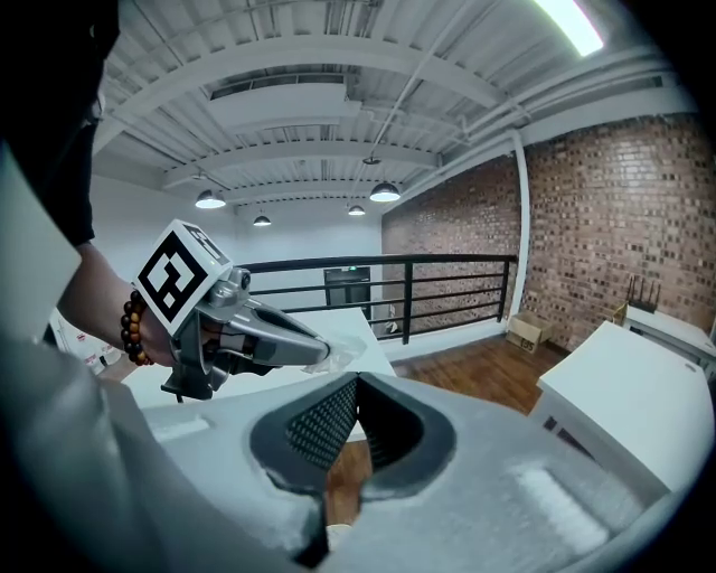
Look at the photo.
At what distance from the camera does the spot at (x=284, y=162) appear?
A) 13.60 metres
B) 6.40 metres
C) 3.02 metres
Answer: C
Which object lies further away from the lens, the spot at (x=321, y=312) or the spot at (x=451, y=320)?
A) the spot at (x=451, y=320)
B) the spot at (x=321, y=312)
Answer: A
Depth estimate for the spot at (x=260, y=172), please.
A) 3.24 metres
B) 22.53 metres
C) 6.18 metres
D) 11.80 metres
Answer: A
